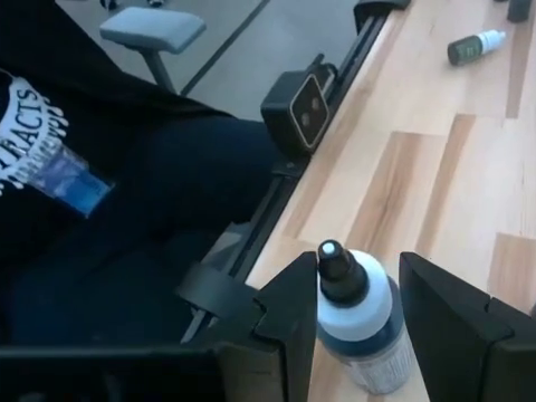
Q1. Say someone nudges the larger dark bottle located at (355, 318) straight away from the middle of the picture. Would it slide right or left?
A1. right

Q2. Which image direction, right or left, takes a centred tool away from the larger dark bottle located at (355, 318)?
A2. left

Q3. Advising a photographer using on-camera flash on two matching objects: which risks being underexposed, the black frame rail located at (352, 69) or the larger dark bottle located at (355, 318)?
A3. the black frame rail

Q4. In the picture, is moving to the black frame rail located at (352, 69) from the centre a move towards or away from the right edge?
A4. towards

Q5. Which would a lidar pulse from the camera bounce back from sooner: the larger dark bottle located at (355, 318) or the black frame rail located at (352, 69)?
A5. the larger dark bottle

